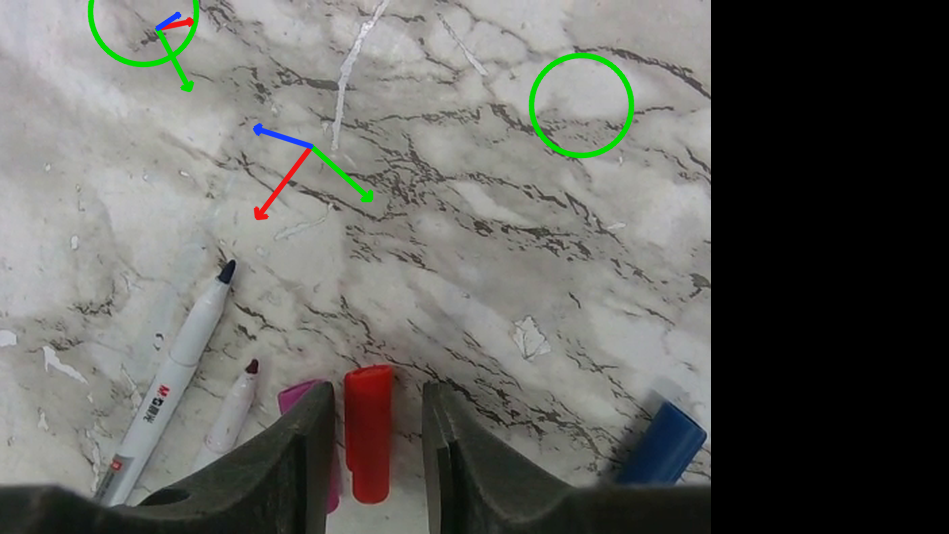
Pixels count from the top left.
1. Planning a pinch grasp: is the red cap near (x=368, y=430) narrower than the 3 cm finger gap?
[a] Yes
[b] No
[a] Yes
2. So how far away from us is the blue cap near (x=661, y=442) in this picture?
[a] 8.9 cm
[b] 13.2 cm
[b] 13.2 cm
